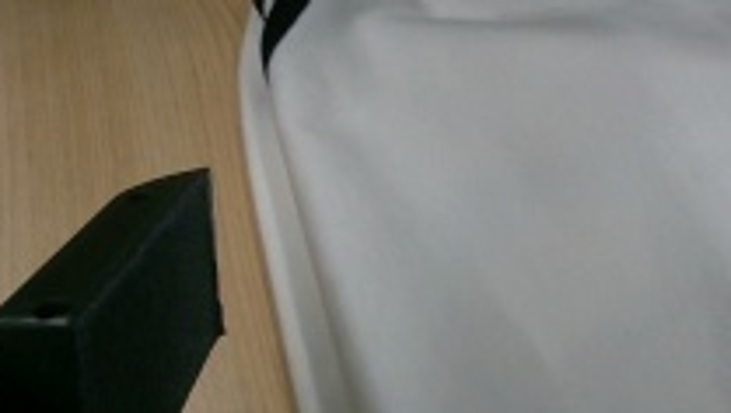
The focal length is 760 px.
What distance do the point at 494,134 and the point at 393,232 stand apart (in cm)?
3.7

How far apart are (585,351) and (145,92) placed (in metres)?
0.126

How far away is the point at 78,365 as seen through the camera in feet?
0.222

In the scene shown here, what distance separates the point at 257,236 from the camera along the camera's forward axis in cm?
17.2

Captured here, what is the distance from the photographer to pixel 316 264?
0.545 feet

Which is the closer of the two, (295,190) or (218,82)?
(295,190)

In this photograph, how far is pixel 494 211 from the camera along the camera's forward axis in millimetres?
171

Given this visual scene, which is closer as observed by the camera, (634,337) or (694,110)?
(634,337)

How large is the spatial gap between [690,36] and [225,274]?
0.136m

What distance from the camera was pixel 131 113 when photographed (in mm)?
195

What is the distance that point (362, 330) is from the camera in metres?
0.156

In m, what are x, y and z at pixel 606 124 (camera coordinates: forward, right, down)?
(0.183, 0.059, -0.020)

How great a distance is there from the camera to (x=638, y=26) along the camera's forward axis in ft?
0.659

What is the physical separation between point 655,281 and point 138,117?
13.0 centimetres

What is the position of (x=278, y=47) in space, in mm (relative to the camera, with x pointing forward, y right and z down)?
(200, -23, -42)

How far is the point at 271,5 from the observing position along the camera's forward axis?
19.5 centimetres

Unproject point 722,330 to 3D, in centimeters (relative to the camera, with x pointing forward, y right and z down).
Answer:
(15.1, 7.2, 2.5)

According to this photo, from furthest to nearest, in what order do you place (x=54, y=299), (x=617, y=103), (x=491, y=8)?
(x=491, y=8), (x=617, y=103), (x=54, y=299)

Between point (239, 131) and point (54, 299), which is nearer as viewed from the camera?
point (54, 299)

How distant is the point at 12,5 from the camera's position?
224mm

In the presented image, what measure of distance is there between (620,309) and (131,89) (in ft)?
0.436

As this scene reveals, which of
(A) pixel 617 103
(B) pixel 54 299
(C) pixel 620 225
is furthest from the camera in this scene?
(A) pixel 617 103
